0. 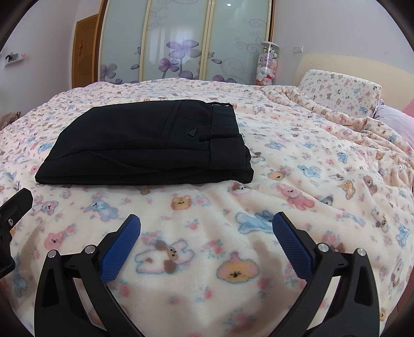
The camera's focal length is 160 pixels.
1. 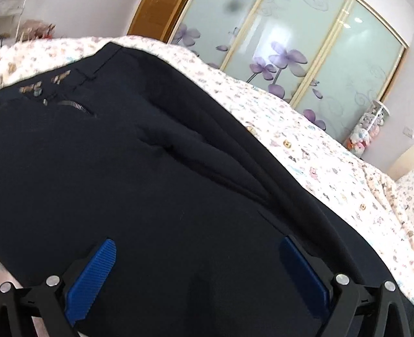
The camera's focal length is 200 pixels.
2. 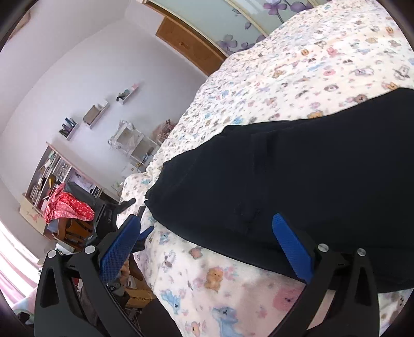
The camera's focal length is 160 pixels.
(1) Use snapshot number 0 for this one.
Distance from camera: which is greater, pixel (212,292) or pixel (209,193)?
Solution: pixel (209,193)
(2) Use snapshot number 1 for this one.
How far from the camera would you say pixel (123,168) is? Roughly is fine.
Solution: 168 millimetres
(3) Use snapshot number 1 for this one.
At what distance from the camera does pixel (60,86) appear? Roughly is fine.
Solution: 246 millimetres
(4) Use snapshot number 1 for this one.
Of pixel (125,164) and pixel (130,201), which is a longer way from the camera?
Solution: pixel (125,164)
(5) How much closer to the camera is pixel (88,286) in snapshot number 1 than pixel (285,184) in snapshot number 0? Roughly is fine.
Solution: 115 millimetres
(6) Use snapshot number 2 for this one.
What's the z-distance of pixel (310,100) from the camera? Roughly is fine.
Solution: 215 millimetres
